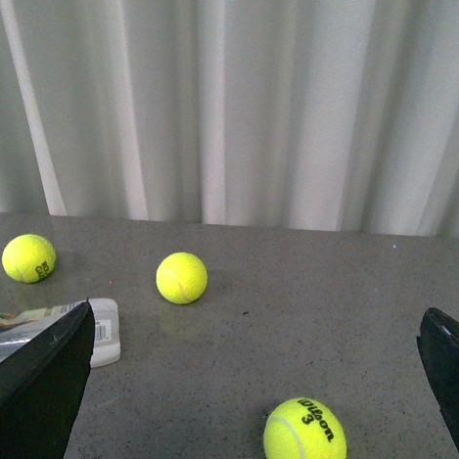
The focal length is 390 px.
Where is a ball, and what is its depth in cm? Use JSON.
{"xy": [303, 430], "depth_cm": 30.6}
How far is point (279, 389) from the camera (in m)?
0.410
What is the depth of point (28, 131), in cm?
67.3
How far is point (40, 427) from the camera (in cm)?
7.6
